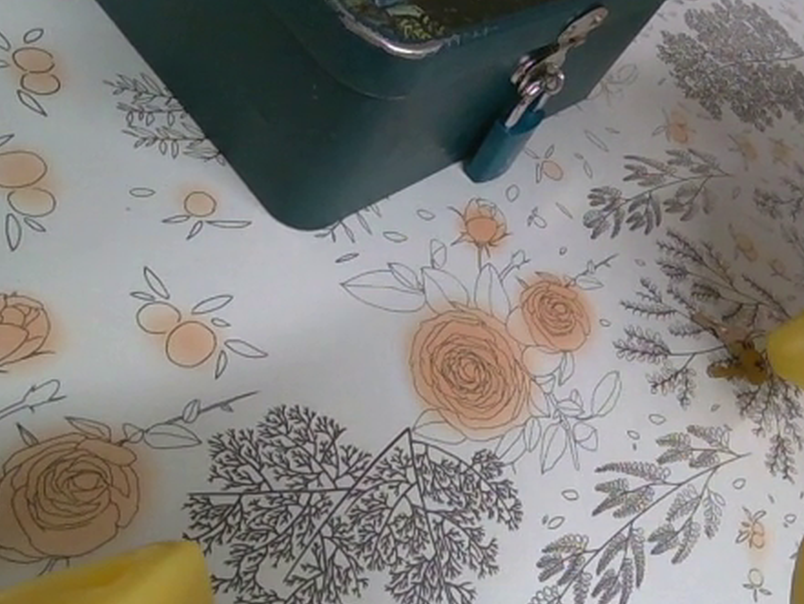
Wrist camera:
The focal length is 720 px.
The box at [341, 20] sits 4.5 in from the gripper's fingertips.
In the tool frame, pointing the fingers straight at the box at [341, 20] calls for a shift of 1.3 in left and 2.4 in up.
